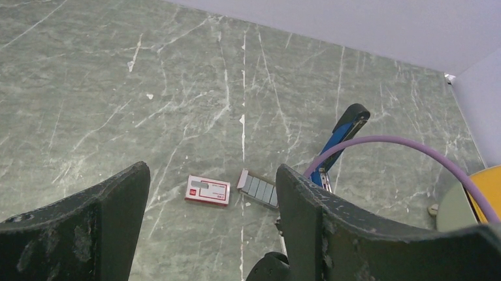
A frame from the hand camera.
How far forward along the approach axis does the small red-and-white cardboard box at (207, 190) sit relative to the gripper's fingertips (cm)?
Ignoring sideways offset, the small red-and-white cardboard box is ahead of the fingertips along the tool axis by 13.5 centimetres.
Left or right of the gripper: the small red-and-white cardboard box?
The small red-and-white cardboard box is positioned to the gripper's left.
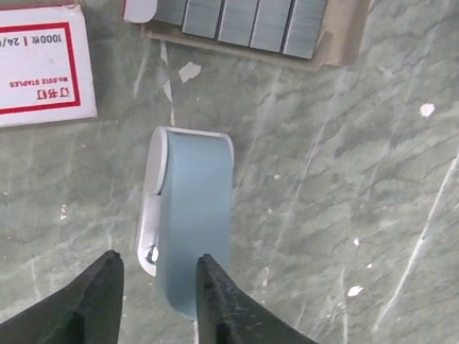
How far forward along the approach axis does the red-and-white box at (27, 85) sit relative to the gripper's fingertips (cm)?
Ignoring sideways offset, the red-and-white box at (27, 85) is ahead of the fingertips along the tool axis by 4.5 centimetres.
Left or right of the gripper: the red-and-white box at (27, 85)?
The red-and-white box at (27, 85) is positioned to the gripper's left.
